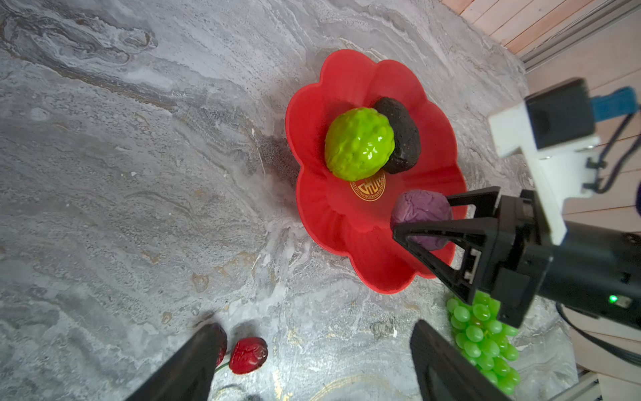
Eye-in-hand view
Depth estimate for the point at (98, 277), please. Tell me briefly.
About 0.168 m from the camera.
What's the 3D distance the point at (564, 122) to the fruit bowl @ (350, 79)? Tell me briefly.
Roughly 0.192 m in a straight line.
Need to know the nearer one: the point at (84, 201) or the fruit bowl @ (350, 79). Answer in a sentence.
The point at (84, 201) is in front.
